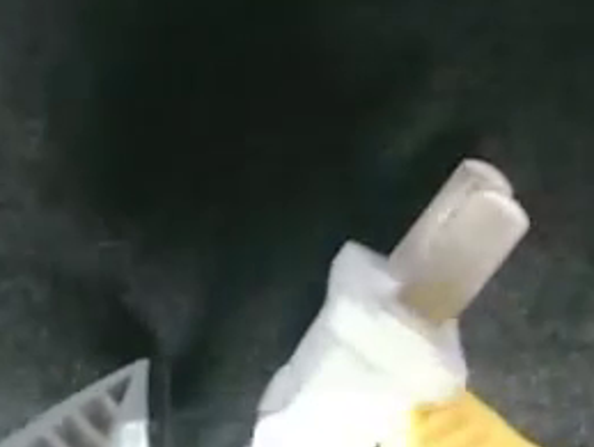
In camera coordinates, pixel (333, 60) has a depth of 10.9 centimetres.
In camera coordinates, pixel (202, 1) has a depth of 10.4 centimetres.
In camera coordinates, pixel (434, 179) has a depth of 11.7 centimetres.
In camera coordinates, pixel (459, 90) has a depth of 11.2 centimetres.
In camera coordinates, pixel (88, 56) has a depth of 10.4 centimetres.
